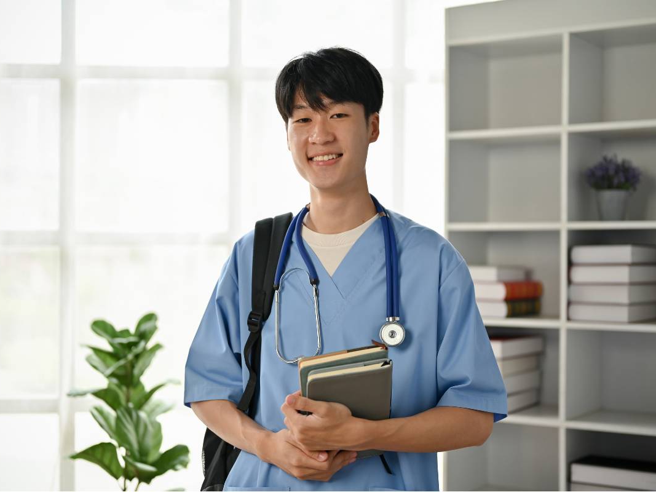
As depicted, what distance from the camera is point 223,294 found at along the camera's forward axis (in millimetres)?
1610

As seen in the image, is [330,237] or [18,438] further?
[18,438]

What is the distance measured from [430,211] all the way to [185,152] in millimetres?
1115

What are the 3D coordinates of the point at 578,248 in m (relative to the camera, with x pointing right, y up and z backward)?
(0.86, -0.01, -2.70)

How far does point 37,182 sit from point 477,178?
1.93 meters

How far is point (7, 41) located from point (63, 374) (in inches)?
58.7

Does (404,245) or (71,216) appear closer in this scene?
(404,245)

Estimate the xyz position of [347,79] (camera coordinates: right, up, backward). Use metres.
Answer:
(0.04, 0.31, -1.47)

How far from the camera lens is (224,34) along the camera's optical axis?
11.4ft

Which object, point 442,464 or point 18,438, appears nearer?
point 442,464

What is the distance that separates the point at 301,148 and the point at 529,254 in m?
1.80

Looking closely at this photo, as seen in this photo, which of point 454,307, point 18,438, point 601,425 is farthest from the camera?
point 18,438

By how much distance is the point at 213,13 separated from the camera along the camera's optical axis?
11.4 ft

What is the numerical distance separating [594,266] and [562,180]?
0.31 meters

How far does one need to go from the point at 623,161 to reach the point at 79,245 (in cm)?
231

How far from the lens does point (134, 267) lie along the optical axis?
353 centimetres

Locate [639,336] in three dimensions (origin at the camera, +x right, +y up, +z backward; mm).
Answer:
(1144, -334, -2879)

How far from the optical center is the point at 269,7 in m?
3.45

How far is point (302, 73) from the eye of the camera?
149cm

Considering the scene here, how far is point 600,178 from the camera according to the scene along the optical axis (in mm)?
2747

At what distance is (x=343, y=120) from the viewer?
148 cm

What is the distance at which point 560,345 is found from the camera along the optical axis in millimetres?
2696

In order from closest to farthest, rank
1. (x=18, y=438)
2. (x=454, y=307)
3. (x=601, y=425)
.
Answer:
(x=454, y=307), (x=601, y=425), (x=18, y=438)
